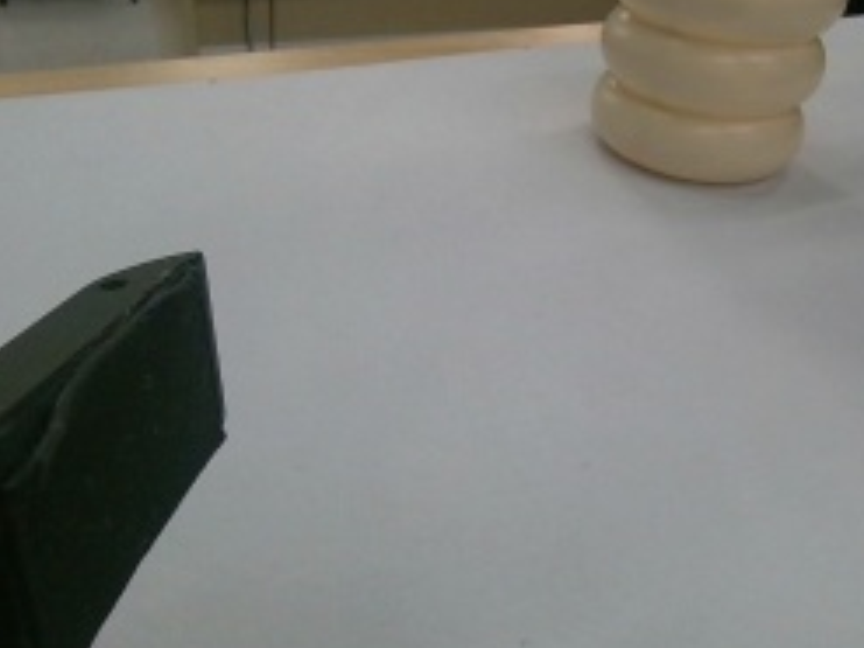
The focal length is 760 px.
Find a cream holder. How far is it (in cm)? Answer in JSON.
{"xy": [715, 50], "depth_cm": 31.7}
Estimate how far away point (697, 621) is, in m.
0.168
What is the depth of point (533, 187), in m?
0.336
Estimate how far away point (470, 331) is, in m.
0.248
